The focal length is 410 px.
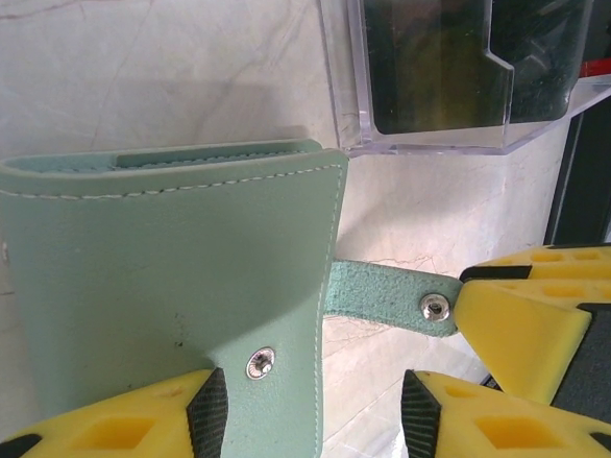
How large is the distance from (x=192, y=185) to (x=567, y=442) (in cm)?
7.4

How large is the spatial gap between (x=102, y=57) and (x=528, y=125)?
0.106 meters

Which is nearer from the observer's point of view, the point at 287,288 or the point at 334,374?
the point at 287,288

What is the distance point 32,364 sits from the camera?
3.07 inches

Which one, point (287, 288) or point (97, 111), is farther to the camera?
point (287, 288)

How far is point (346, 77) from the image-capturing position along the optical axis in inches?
4.98

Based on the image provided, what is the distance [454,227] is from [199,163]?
15.8 cm

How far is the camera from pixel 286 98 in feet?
0.368

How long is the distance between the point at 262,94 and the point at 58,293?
0.067 metres

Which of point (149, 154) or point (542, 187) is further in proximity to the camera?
point (542, 187)

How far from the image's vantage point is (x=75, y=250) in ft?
0.222

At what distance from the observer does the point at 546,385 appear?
0.102m

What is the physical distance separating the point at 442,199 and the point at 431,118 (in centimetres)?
8.2

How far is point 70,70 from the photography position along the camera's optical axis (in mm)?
75

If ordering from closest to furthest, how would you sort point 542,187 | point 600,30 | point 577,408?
1. point 577,408
2. point 600,30
3. point 542,187

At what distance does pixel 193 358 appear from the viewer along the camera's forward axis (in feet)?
0.289

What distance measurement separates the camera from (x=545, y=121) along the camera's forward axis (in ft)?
0.376

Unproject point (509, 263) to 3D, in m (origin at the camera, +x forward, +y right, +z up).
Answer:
(0.138, 0.069, -0.012)

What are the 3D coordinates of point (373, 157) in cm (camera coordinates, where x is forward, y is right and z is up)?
(14.8, 2.5, 2.6)

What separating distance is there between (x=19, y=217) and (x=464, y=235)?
0.211 meters

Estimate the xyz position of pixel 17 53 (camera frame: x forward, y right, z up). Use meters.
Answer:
(0.070, -0.049, 0.029)

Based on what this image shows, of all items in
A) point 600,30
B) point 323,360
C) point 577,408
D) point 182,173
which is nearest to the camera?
point 182,173

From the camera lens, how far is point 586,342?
96 mm
